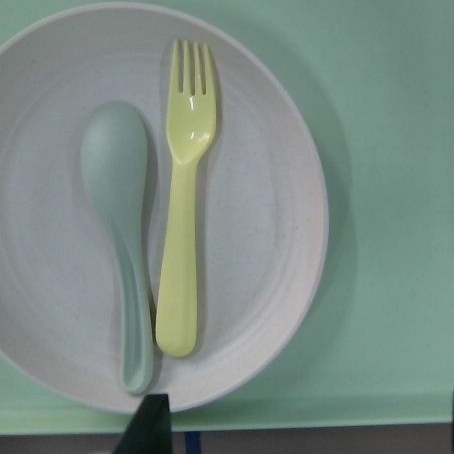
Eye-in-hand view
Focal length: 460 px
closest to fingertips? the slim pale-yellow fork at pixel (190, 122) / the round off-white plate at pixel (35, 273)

slim pale-yellow fork

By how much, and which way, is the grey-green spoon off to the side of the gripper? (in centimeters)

left 9.1

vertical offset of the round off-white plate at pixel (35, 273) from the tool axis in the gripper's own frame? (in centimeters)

up 2.7

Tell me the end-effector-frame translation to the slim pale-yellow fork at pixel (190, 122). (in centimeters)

left 5.4, up 10.5, forward 7.9

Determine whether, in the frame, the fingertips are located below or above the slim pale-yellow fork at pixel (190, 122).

below

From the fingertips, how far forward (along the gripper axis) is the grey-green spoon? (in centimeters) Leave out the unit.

7.9

